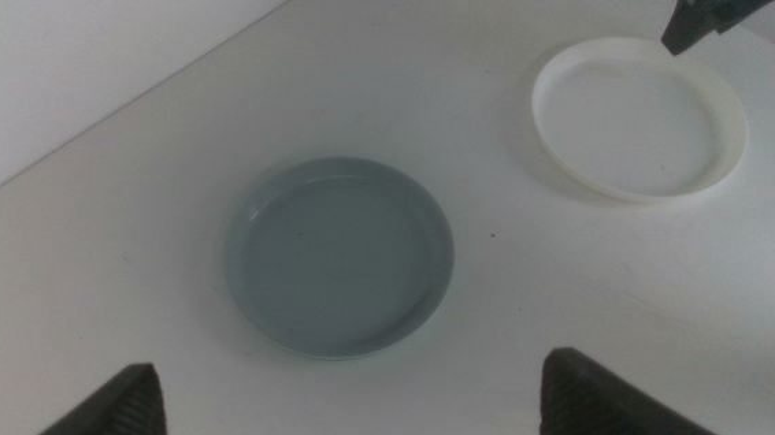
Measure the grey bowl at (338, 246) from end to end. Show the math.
Physical size ≈ 19.2 cm
Edge pixels: (225, 257), (452, 257)
Apparent size = 452 − 225 = 227 px
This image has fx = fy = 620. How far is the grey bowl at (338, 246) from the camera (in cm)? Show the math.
Distance from the camera = focal length × physical size / apparent size = 620 × 19.2 / 227 = 52.4 cm
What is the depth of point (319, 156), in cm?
59.2
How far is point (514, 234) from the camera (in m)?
0.530
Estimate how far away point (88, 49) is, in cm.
54.4
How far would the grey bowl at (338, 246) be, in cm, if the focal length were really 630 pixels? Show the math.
Distance from the camera = focal length × physical size / apparent size = 630 × 19.2 / 227 = 53.3 cm
